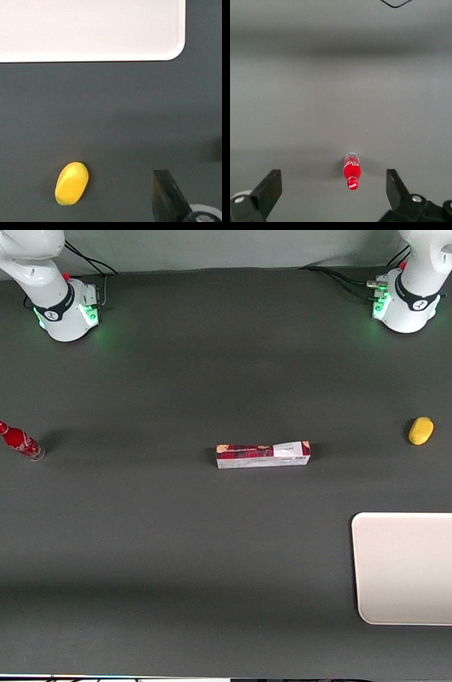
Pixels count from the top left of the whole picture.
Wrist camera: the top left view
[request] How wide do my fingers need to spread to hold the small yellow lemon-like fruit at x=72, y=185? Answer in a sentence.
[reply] The breadth of the small yellow lemon-like fruit at x=72, y=185 is about 2.0 inches.
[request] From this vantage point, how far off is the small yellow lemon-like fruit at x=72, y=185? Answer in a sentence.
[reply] From the viewpoint of this photo, the small yellow lemon-like fruit at x=72, y=185 is 20.7 inches away.
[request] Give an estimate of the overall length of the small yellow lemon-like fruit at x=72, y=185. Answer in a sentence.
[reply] The real-world length of the small yellow lemon-like fruit at x=72, y=185 comes to approximately 3.0 inches.
